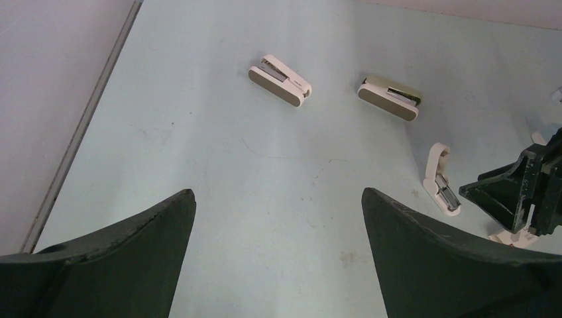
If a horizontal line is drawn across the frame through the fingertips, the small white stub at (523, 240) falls below it.
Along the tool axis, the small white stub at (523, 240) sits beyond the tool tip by 0.082 metres.
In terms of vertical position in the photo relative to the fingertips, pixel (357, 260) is further down.
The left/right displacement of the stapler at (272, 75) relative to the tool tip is 0.014 metres left.
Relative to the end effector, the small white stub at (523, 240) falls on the right.
